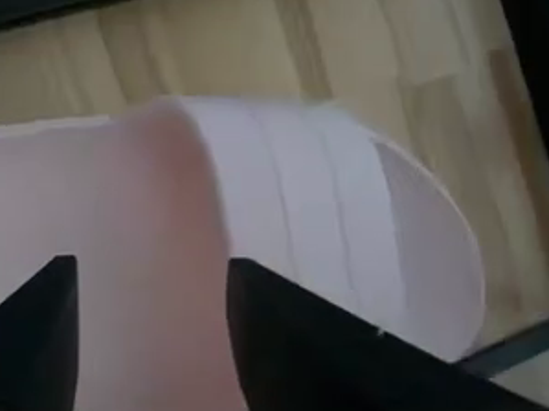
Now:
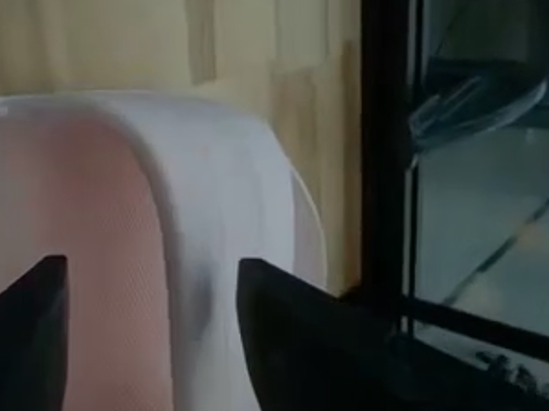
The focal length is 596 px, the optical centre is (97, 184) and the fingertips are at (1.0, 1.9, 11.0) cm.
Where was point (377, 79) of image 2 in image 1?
[544, 81]
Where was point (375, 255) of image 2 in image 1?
out of view
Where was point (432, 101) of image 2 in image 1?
out of view
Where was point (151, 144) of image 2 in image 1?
[207, 139]
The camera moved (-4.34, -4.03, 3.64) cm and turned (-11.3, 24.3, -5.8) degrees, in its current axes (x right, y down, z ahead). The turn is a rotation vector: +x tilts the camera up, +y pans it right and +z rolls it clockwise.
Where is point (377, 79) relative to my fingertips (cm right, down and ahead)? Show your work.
Same point in image 1: (544, 81)
Lens distortion: small
Without the rotation = (544, 81) rotated by (11.3, -24.3, 5.8) degrees = (252, 13)
Disparity in x = 252 - 377 = -125 px
Pixels from centre = 252 - 97 = 155 px
Depth = (focal length · move right - pixels from centre · move ahead) / disparity = (596 · (-4.34) - 155 · 3.64) / (-125) = (-2586.64 - 564.2) / (-125) = -3150.84 / (-125) = 25.2 cm
Right of the camera = (x - centre x) · depth / focal length = (377 - 97) · 25.2 / 596 = 11.8 cm
Down from the camera = (y - centre y) · depth / focal length = (79 - 184) · 25.2 / 596 = -4.4 cm
Offset = (right, down, depth) - fingertips = (11.8, -4.4, 25.2) - (1.0, 1.9, 11.0) = (10.8, -6.3, 14.2) cm
Between the fingers? no
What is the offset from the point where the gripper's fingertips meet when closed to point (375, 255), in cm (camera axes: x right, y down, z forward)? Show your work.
Same point in image 1: out of view, so can't triangulate
Depth by eye ≈ 28.3 cm
Right of the camera = (x - centre x) · depth / focal length = (375 - 97) · 28.3 / 596 = 13.2 cm
Down from the camera = (y - centre y) · depth / focal length = (255 - 184) · 28.3 / 596 = 3.4 cm
Offset = (right, down, depth) - fingertips = (13.2, 3.4, 28.3) - (1.0, 1.9, 11.0) = (12.2, 1.5, 17.3) cm
Between the fingers? no
